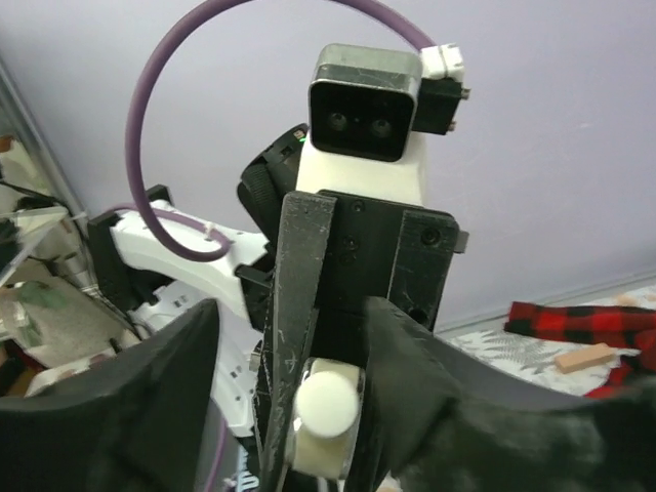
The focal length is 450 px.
<question>Suppose a fan blew on the wooden block at (592, 356) from the side that faces the centre of the picture. Which way would it get pushed, left or right?</question>
<answer>right</answer>
<question>From the camera, which is not to the right of the other, the wooden block at (592, 356) or the white cap at (327, 400)?</question>
<answer>the white cap</answer>
<question>If the two were slid sideways, each keeping its distance from the camera, until they overlapped in the picture, which of the wooden block at (592, 356) or the white cap at (327, 400) would be on top?</question>
<answer>the white cap</answer>
